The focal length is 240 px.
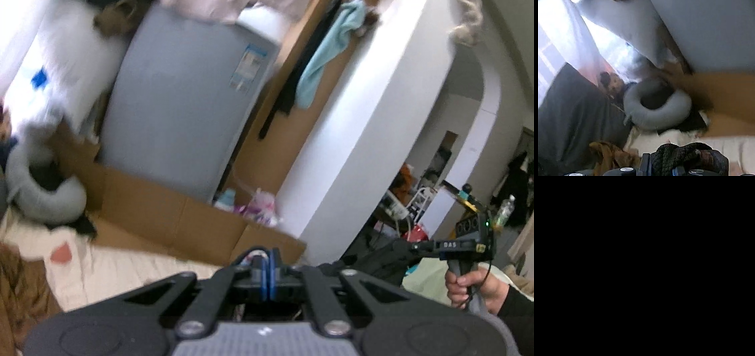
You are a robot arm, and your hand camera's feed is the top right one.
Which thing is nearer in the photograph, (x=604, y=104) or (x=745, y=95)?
(x=745, y=95)

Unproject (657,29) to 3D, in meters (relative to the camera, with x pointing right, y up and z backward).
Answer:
(0.043, 0.244, -0.966)

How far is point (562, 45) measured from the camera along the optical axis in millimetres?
1084

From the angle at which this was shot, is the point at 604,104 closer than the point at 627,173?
No

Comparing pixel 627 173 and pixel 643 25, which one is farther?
pixel 643 25

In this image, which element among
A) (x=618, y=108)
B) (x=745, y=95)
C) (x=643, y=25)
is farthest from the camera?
(x=618, y=108)

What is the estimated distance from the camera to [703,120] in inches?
39.81

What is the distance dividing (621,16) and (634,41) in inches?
4.80

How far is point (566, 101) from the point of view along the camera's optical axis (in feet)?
3.32

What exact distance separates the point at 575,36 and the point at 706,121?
728 mm

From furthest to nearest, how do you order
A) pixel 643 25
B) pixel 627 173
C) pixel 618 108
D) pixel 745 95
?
pixel 618 108 → pixel 643 25 → pixel 745 95 → pixel 627 173

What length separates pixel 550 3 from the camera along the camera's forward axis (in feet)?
3.41

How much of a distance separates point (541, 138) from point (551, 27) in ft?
1.71

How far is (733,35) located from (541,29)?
2.780ft

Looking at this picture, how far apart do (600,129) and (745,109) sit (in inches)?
24.32

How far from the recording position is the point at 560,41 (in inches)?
42.44

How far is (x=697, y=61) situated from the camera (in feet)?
3.06

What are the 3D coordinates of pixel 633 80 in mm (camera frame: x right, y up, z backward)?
(-66, 39, -1175)

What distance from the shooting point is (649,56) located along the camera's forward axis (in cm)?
99.4

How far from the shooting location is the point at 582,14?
3.613ft

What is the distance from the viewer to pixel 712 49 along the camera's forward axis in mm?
816

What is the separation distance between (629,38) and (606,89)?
0.937 feet

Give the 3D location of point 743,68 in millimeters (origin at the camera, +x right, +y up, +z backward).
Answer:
(326, 69, -755)
